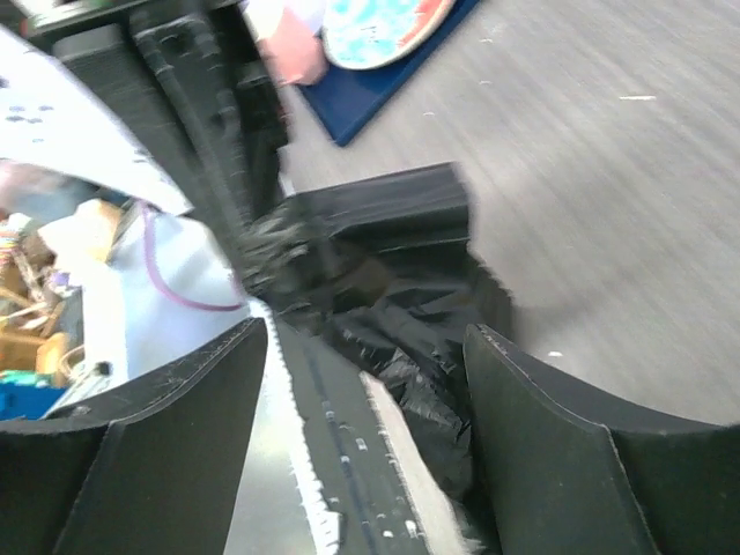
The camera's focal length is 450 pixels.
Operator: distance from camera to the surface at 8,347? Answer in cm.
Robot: approximately 281.4 cm
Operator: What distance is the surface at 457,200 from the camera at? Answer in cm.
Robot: approximately 18.1 cm
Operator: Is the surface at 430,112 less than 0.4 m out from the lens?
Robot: no
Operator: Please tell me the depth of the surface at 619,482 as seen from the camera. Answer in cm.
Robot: approximately 5.8 cm
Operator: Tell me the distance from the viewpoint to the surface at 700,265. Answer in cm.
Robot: approximately 34.2 cm
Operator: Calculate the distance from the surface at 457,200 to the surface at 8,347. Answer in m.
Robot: approximately 3.538 m
